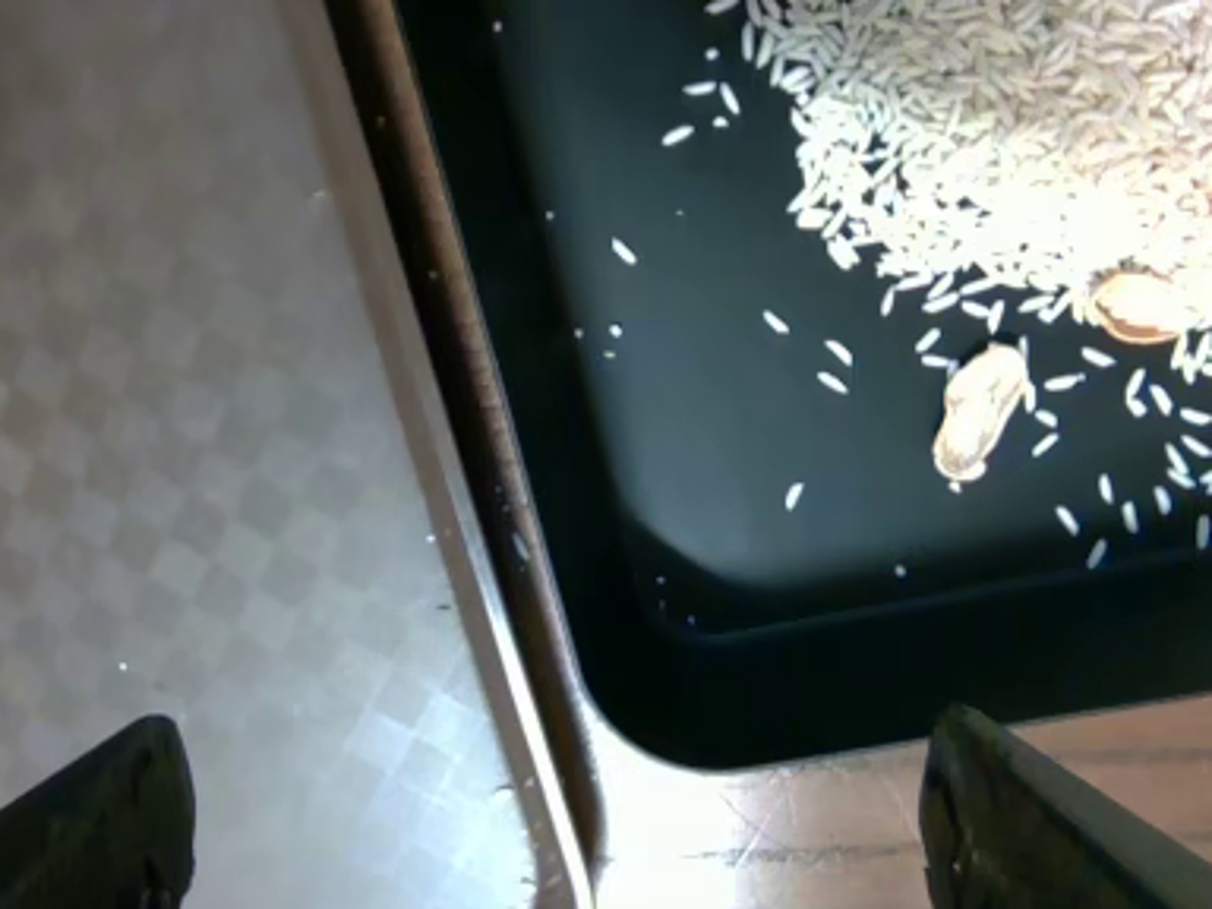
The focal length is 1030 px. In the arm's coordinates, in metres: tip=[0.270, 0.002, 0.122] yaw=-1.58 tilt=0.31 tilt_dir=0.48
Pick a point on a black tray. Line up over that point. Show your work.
Black tray: at (774, 651)
Spot straight below the gripper: (629, 495)
Error right in the picture ~ 0.032 m
Error up in the picture ~ -0.033 m
Picture right, in the arm's axes = (cos(yaw), sin(yaw)) = (cos(-1.58), sin(-1.58)) = (-0.009, -1.000)
Picture up, in the arm's axes = (-sin(yaw), cos(yaw)) = (1.000, -0.009)
Move = error right * picture right + error up * picture up = 0.032 * (-0.009, -1.000) + (-0.033) * (1.000, -0.009) = (-0.033, -0.032) m
New position = tip + move = (0.270, 0.002) + (-0.033, -0.032) = (0.237, -0.030) m
Length of the move = sqrt((-0.033)**2 + (-0.032)**2) = 0.046 m
Lined up before moving (within 0.02 m)? 0.046 >= 0.02, so no
